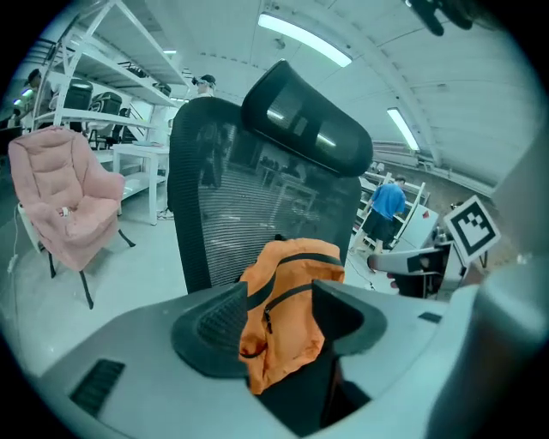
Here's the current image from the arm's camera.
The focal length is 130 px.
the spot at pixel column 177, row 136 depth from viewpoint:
5.6 inches.
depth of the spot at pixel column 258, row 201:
10.6 inches.
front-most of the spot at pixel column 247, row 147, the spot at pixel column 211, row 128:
The spot at pixel column 211, row 128.
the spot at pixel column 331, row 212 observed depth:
15.2 inches.
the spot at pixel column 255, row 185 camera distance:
10.1 inches.
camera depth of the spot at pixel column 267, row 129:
8.6 inches.
